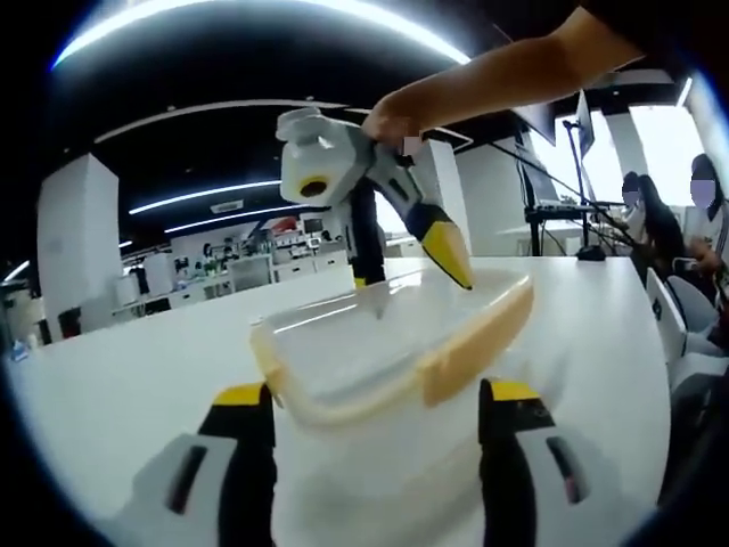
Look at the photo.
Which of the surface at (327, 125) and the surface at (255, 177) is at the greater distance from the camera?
That would be the surface at (255, 177).
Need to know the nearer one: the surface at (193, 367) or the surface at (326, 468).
The surface at (326, 468), it seems.
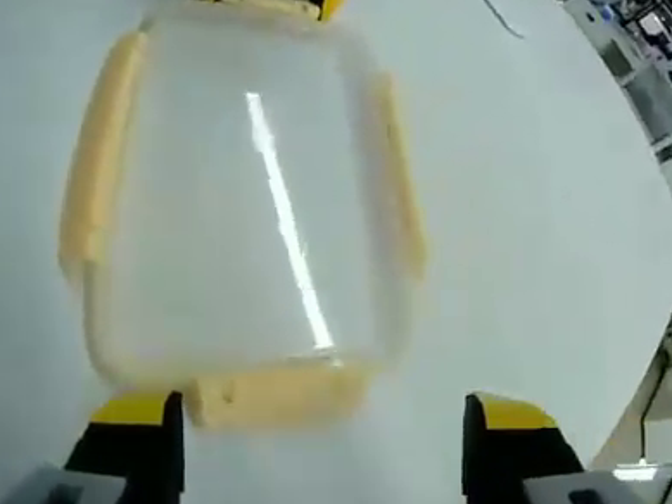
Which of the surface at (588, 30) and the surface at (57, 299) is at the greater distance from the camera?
That would be the surface at (588, 30).
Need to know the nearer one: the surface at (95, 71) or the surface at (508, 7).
The surface at (95, 71), it seems.
